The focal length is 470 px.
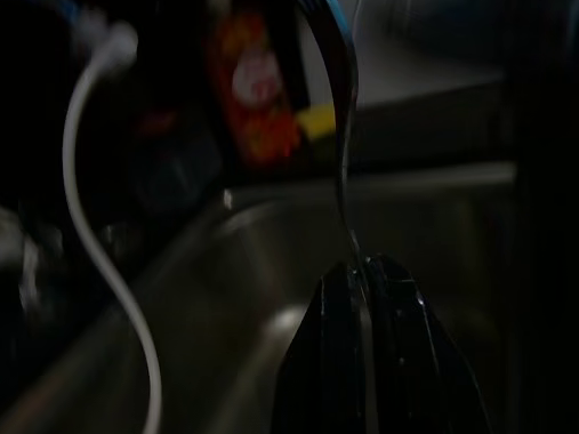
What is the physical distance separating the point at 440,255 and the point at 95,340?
390 mm

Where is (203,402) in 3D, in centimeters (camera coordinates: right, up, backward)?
(-10.0, -21.7, -55.2)

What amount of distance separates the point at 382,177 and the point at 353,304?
1.612 feet

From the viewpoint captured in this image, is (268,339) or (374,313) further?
(268,339)

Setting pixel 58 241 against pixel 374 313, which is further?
pixel 58 241

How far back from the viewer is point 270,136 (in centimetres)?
66.3

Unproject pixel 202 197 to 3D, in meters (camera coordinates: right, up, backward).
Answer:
(-0.120, 0.029, -0.654)

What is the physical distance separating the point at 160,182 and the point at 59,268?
0.671ft

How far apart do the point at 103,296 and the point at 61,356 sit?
73 mm

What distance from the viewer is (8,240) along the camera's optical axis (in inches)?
17.05

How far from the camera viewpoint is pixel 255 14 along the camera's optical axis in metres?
0.62

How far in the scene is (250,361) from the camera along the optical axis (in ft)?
2.04

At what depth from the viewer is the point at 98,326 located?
1.564 ft

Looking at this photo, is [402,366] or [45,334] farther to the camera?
[45,334]

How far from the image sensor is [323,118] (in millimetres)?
704

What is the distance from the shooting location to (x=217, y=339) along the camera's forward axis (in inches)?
23.37

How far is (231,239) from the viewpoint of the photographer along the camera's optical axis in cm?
62.1

